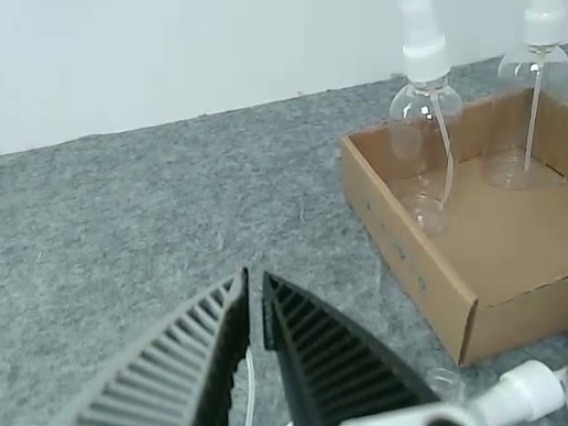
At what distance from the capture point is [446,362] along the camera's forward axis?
256mm

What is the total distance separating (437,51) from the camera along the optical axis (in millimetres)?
250

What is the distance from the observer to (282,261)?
32.3 centimetres

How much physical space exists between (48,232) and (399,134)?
260 millimetres

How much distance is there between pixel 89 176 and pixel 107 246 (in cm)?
9.6

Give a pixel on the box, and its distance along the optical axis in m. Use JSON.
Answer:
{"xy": [424, 272], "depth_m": 0.259}

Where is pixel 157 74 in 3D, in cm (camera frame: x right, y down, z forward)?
(-11.4, -12.5, 45.0)

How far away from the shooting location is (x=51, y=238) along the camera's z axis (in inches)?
14.40

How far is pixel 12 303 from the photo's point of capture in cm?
32.2

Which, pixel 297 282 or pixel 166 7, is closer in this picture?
pixel 297 282

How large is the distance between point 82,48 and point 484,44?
1.252 feet

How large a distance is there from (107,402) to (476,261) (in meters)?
0.265

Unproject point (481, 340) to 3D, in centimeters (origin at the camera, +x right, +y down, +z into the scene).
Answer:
(9.5, 6.1, 23.8)

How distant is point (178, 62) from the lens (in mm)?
447

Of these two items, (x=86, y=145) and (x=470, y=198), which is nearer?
(x=470, y=198)

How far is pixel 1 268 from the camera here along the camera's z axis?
0.348 meters

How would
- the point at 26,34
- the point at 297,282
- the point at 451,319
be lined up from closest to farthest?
the point at 451,319
the point at 297,282
the point at 26,34

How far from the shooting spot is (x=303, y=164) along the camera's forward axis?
0.403 metres
